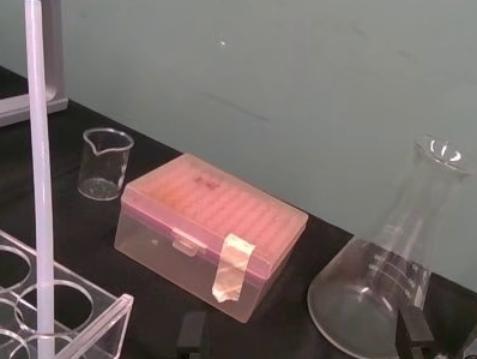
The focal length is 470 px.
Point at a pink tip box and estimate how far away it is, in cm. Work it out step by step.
Pixel: (207, 231)
Endpoints: (127, 186), (279, 271)
Size in the image = √((279 - 127)² + (271 - 186)²) = 174 px
Physical size ≈ 11.8 cm
Distance = focal length · physical size / size in the image = 470 · 11.8 / 174 = 31.9 cm
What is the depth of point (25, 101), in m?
0.461
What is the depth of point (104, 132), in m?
0.394
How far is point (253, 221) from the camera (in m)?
0.340
